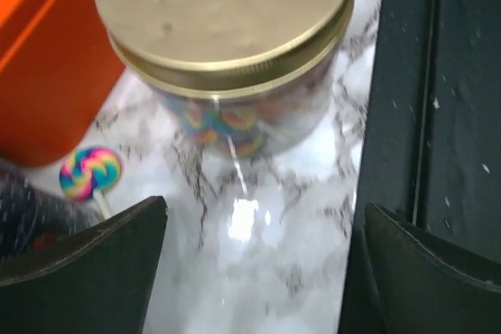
[request] distance left right from fingers to the dented gold lid at pixel (212, 21) (millimeters)? No need to be exact. Just the number. Positive means right.
[reply] -13
[request] camera to the dented gold lid at pixel (212, 21) distance pls
(in millimeters) No need to be exact. Just the number.
[reply] 102
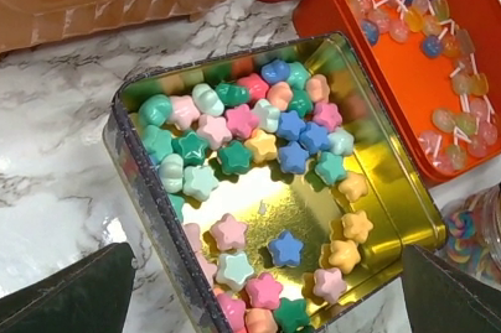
[request] distance left right from fingers to the orange tray at pixel (412, 83) (millimeters)? No need to be exact. Just the number. Positive means right.
[reply] 121
[request] camera to the orange tray at pixel (412, 83) distance pls
(in millimeters) No need to be exact. Just the number.
[reply] 437
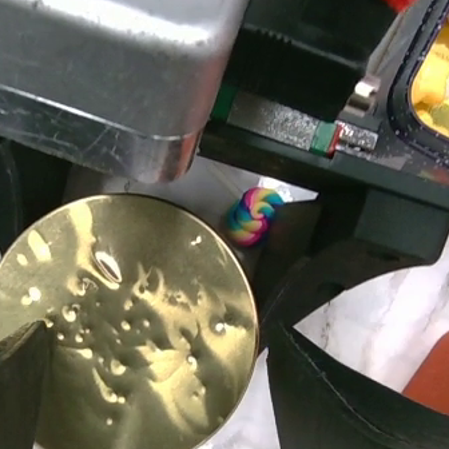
[request] distance left right from fingers to the rainbow-swirl candy at pixel (249, 217) (millimeters)? No need to be exact. Just the number. Count right as positive.
[reply] 36
[request] camera to the rainbow-swirl candy at pixel (249, 217) distance pls
(in millimeters) No need to be exact. Just the number.
[reply] 216
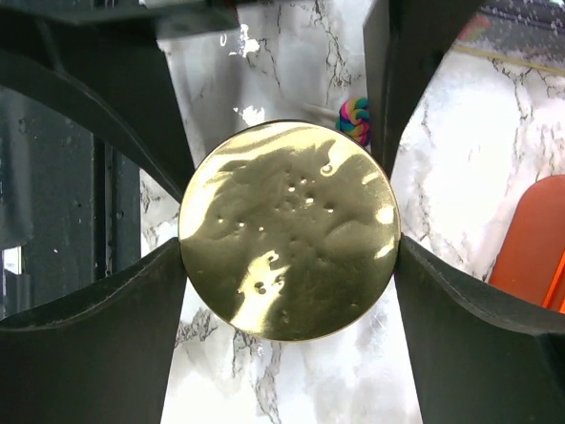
[request] distance left right from fingers to the rainbow-swirl candy at pixel (353, 123) (millimeters)? No need to be exact. Just the number. Positive means right.
[reply] 30
[request] camera to the gold lid at pixel (289, 223) distance pls
(in millimeters) No need to be exact. Just the number.
[reply] 132
